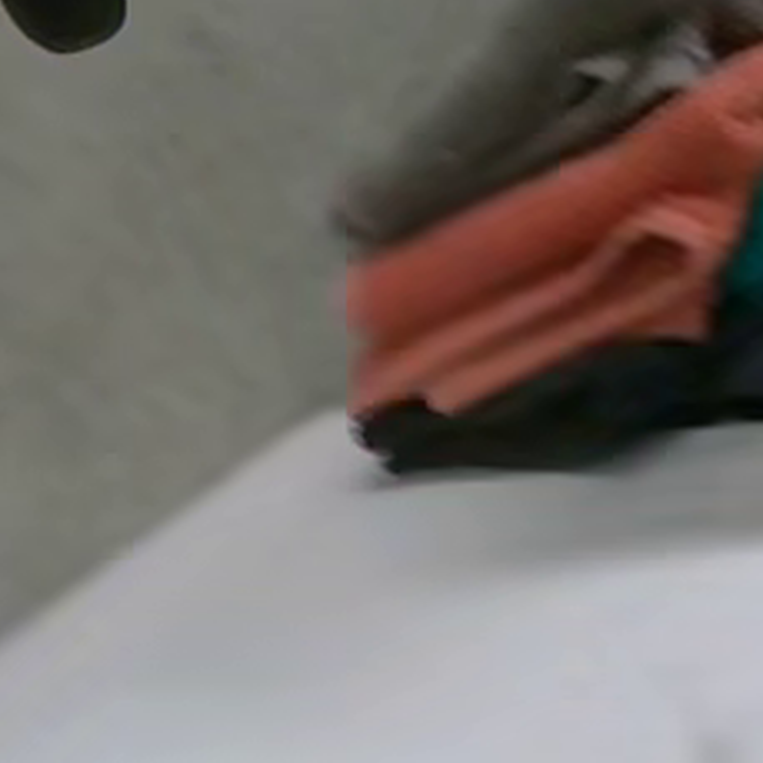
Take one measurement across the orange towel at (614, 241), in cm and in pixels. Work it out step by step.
Real size ≈ 7.8 cm
Endpoints: (571, 164), (666, 336)
Size in pixels = √((666 − 571)² + (336 − 164)²) = 196 px
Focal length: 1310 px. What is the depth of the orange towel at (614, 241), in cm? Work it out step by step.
Depth = focal length × real size / size in pixels = 1310 × 7.8 / 196 = 52.1 cm
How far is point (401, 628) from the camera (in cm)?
45.9
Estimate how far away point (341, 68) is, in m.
1.025
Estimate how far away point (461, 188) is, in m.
0.562
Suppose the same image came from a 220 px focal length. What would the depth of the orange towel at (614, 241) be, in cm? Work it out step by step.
Depth = focal length × real size / size in pixels = 220 × 7.8 / 196 = 8.8 cm
